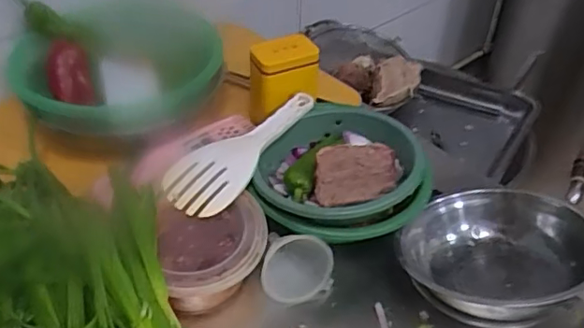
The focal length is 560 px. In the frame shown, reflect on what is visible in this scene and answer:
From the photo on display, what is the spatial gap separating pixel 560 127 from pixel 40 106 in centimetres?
140.6

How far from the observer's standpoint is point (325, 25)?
1.24 m

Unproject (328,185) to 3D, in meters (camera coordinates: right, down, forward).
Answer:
(0.041, 0.025, 0.670)

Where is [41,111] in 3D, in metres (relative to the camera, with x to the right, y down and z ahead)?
(-0.320, -0.067, 0.691)

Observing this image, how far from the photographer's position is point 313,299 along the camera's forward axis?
673 mm

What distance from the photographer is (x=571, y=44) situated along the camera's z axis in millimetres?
1530

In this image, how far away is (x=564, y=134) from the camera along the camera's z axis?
1626 mm

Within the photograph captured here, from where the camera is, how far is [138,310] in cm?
49.2

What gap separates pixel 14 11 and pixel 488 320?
0.69 metres

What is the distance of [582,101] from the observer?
1565mm

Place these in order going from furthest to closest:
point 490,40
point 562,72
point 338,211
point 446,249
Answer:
point 490,40
point 562,72
point 446,249
point 338,211

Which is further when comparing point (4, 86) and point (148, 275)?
point (4, 86)

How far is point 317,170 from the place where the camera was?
66.1 cm

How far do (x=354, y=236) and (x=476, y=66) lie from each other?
4.834 feet

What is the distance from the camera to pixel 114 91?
0.77 metres

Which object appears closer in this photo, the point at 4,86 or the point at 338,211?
the point at 338,211

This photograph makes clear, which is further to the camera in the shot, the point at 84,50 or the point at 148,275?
the point at 84,50

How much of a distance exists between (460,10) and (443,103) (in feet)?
2.20

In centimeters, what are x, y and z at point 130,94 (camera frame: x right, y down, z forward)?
(-22.7, -9.8, 77.3)

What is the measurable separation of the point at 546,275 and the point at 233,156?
37.4 centimetres

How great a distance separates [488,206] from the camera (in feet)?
2.31

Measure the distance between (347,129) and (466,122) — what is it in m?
0.50

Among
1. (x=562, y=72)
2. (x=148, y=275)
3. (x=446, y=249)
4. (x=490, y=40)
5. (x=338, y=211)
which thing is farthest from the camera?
(x=490, y=40)
